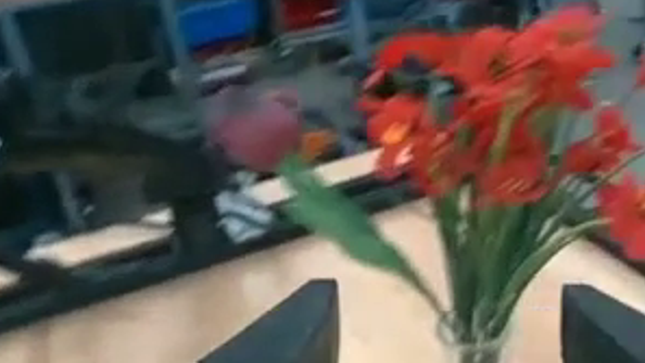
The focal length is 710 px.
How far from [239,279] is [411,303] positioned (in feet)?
0.662

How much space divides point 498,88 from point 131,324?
538 mm

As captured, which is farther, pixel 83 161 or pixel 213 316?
pixel 213 316

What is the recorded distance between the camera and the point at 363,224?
38.3 centimetres

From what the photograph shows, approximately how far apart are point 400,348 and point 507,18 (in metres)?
4.245

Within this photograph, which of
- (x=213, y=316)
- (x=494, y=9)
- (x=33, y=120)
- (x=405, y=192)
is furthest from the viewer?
(x=494, y=9)

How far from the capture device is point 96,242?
2.926 ft

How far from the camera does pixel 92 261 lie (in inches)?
32.57

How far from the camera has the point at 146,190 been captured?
73.7 centimetres

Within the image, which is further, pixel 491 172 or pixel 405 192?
pixel 405 192

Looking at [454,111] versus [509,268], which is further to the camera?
[509,268]

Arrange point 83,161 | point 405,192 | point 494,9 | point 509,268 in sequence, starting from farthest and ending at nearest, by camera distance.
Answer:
point 494,9 → point 405,192 → point 83,161 → point 509,268

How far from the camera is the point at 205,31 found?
449.5 centimetres

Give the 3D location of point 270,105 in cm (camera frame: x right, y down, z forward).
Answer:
(-2.6, -3.9, 37.2)

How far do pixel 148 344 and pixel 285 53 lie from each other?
3957mm

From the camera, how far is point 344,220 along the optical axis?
37.4 cm

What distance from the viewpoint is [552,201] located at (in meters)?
0.331

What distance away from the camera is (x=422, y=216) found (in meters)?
0.830

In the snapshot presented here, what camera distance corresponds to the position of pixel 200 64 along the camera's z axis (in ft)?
14.878

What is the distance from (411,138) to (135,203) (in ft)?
1.584

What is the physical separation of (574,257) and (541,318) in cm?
10.5

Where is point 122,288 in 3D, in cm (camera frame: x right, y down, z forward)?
(-21.5, 11.6, 79.0)

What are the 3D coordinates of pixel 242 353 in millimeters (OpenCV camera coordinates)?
(-9, 19, 79)
